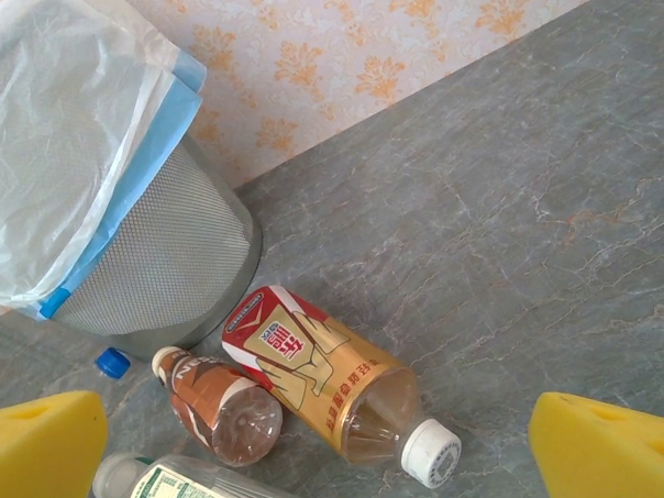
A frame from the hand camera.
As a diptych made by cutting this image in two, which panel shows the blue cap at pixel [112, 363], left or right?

Left

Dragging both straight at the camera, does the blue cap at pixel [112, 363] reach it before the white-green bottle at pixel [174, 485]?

No

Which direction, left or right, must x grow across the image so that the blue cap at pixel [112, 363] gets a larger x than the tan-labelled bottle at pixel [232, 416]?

Left

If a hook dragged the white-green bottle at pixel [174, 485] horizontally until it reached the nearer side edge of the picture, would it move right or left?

Left

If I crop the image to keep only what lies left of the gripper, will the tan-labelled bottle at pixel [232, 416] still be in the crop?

Yes

